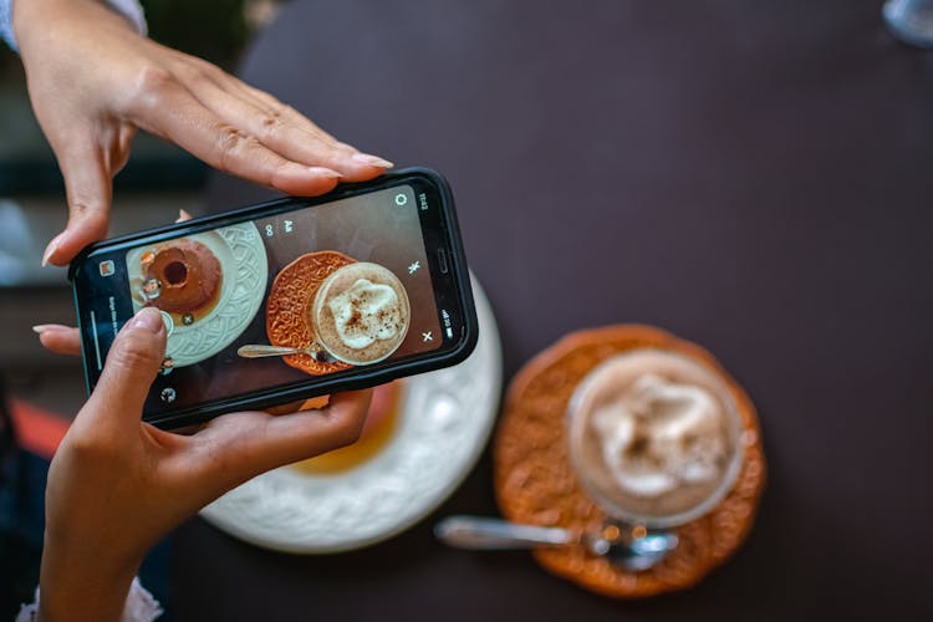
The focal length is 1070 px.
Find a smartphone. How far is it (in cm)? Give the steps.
Position in the image: (289, 295)
Endpoints: (80, 329), (464, 269)
Apparent span = sqrt((464 - 80)**2 + (329 - 269)**2) = 389 px
Actual span ~ 16.1 cm
Depth = focal length * actual span / apparent span = 1070 * 16.1 / 389 = 44.3 cm
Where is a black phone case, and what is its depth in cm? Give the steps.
Position in the image: (319, 380)
Endpoints: (83, 342), (468, 275)
Apparent span = sqrt((468 - 83)**2 + (342 - 275)**2) = 391 px
Actual span ~ 16.1 cm
Depth = focal length * actual span / apparent span = 1070 * 16.1 / 391 = 44.1 cm
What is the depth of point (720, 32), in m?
0.56
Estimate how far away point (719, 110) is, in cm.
54.9
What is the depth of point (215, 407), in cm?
44.0
